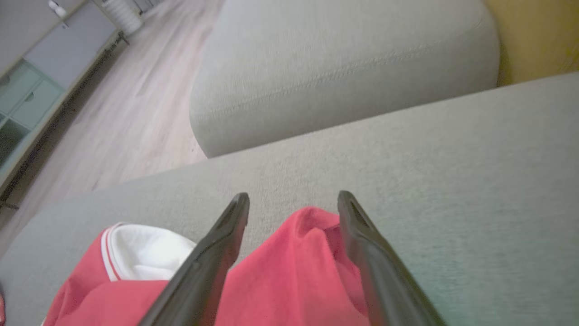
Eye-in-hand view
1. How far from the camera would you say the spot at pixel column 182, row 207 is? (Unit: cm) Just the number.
25.2
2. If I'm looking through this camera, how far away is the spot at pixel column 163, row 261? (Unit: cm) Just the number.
18.6
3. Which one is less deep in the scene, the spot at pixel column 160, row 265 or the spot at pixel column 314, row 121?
spot at pixel column 160, row 265
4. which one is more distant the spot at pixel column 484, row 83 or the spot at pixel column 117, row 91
spot at pixel column 117, row 91
